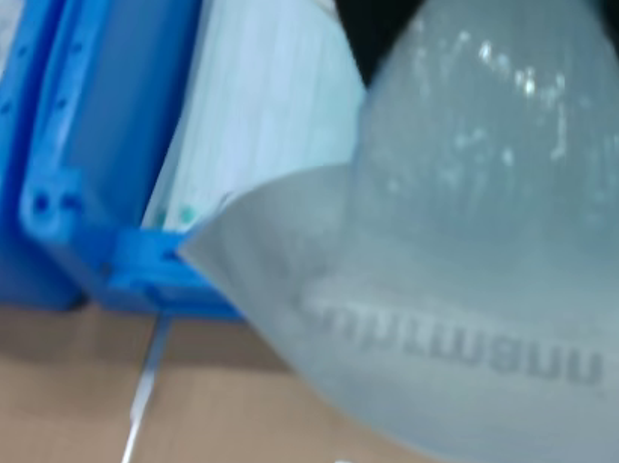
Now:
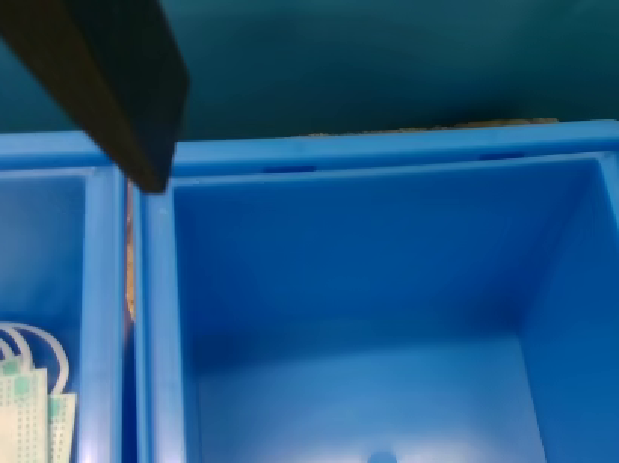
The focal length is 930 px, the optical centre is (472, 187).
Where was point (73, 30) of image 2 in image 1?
moved
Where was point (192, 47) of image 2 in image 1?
out of view
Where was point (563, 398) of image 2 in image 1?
out of view
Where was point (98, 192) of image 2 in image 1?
out of view
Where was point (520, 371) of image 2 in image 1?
out of view
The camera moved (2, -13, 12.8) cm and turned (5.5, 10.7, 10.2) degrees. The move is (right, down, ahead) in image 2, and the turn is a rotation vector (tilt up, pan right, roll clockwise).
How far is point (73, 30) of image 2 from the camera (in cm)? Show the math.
Match in image 1: it moved, so can't triangulate
Depth by eye ≈ 9.6 cm
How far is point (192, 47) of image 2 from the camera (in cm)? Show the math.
Match in image 1: out of view, so can't triangulate
Depth by eye ≈ 44.4 cm
